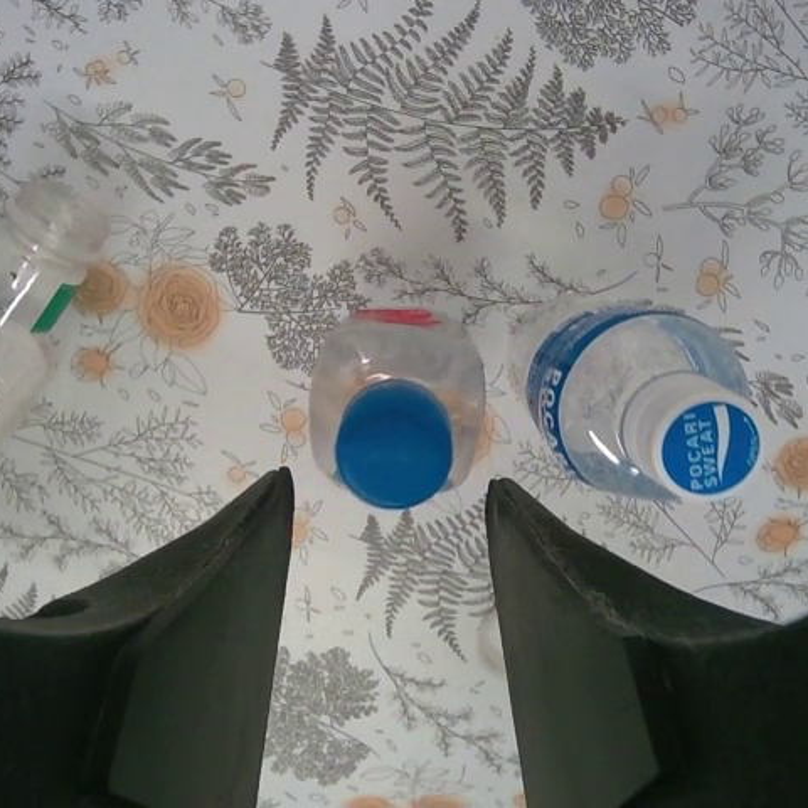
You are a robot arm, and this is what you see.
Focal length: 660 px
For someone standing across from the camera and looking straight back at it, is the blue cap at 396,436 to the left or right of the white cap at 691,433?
right
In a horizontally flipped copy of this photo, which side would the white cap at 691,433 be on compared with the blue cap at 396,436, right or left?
left
